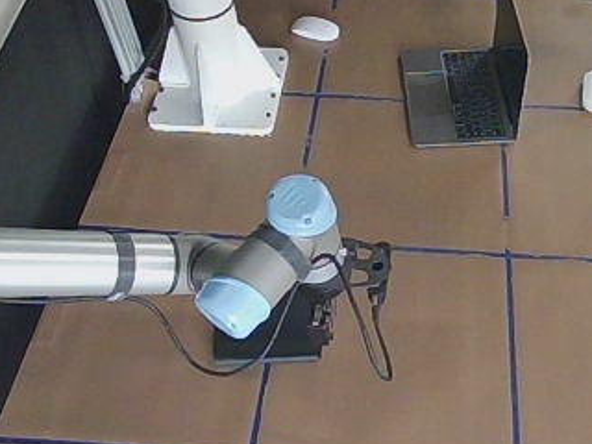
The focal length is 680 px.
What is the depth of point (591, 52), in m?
1.568
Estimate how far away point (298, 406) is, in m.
1.069
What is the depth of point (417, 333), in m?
1.145
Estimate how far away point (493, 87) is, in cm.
148.7
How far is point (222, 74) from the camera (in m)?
1.386
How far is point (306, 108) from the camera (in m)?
1.455
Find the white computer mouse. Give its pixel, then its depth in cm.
(304, 26), 159.0 cm
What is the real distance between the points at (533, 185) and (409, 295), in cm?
35.5
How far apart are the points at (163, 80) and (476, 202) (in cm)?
72.6
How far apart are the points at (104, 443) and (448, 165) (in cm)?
79.5
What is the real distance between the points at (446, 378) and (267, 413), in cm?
28.9
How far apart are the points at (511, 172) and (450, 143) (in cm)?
14.0
